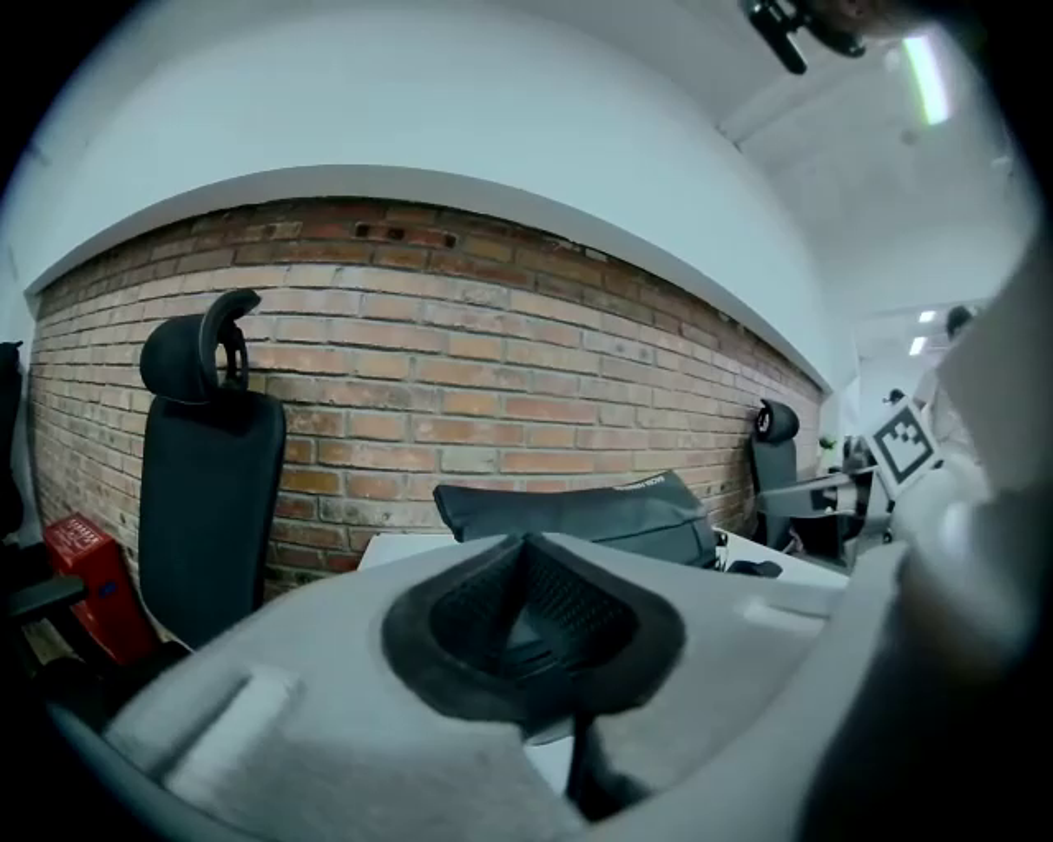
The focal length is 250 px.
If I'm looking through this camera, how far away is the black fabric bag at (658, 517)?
228 mm
